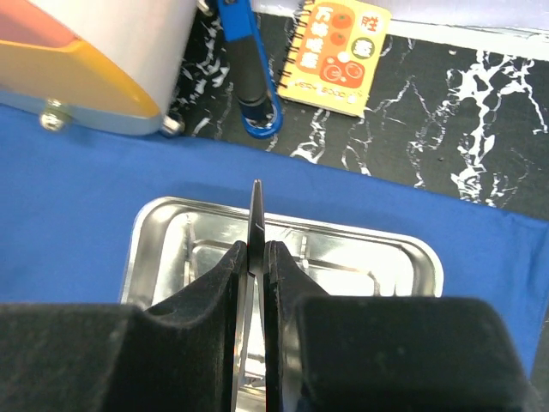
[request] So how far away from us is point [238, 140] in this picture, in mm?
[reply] 321 mm
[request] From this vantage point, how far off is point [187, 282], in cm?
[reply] 30.8 cm
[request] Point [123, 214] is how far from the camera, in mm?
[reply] 321 mm
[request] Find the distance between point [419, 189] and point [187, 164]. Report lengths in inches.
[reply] 8.2 in
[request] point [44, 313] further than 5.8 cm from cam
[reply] no
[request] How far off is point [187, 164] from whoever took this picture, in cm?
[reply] 31.4 cm
